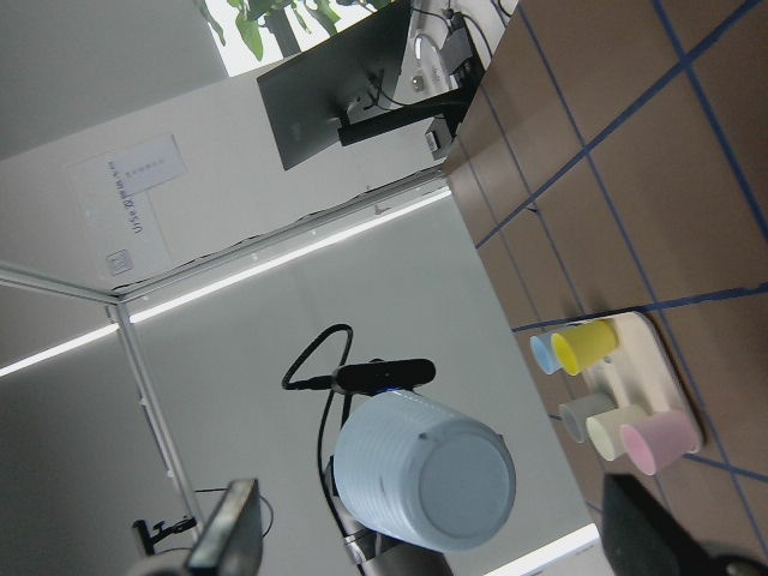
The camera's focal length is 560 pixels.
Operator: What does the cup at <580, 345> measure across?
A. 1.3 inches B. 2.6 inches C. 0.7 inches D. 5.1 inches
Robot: B
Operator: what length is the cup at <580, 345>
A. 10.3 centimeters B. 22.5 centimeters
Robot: A
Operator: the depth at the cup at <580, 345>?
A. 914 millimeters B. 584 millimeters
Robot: A
